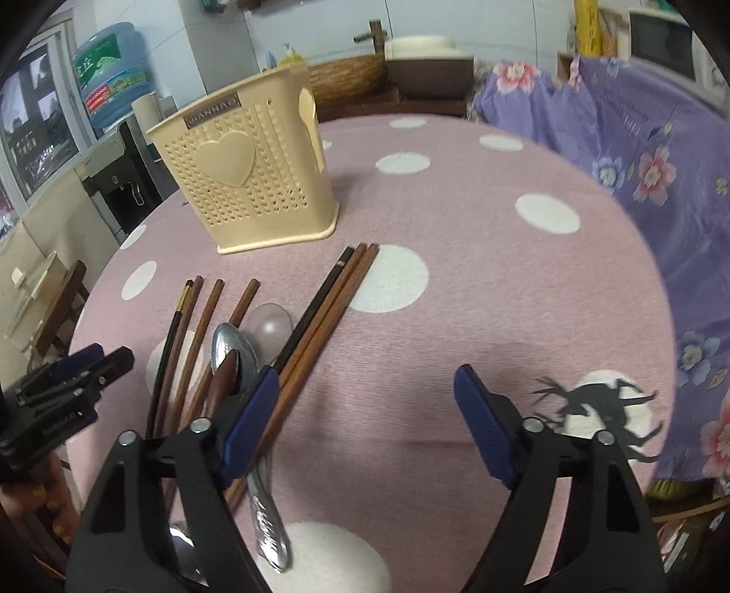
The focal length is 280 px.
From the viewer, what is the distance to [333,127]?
1.651ft

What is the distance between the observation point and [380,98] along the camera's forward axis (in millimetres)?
661

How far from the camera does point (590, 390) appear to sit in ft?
0.395

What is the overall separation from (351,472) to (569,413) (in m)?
0.125

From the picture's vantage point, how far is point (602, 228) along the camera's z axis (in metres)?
0.203

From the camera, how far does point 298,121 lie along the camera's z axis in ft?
0.558

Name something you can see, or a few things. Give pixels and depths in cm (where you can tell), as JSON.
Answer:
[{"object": "purple floral cloth", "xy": [639, 151]}, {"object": "cream perforated utensil holder", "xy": [247, 183], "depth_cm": 20.6}]

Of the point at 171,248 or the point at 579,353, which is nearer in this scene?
the point at 579,353

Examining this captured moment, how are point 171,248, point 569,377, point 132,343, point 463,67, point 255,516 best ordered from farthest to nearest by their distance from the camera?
point 463,67, point 171,248, point 132,343, point 569,377, point 255,516

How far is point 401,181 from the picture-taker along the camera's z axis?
300 millimetres

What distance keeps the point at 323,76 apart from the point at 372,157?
18.95 inches

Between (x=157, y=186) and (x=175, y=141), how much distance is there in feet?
2.564

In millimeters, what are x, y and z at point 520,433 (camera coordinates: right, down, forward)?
(46, 41, 66)

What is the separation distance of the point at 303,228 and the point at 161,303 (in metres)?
0.174

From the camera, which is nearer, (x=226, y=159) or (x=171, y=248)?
(x=226, y=159)

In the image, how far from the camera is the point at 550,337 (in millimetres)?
150

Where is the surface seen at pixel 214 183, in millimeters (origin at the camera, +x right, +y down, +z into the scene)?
(-131, -96, 204)

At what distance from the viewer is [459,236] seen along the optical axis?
225 millimetres
